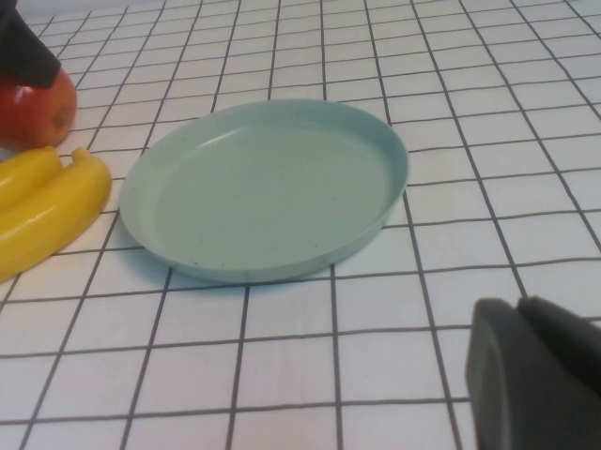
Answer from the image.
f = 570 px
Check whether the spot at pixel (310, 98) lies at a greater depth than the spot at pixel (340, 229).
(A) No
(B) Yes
(B)
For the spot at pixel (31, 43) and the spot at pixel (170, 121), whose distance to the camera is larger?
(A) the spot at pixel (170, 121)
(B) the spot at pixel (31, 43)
(A)
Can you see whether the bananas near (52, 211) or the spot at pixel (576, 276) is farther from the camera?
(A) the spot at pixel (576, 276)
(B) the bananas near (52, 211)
(B)
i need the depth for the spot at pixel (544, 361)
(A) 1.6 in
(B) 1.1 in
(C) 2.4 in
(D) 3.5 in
(D)
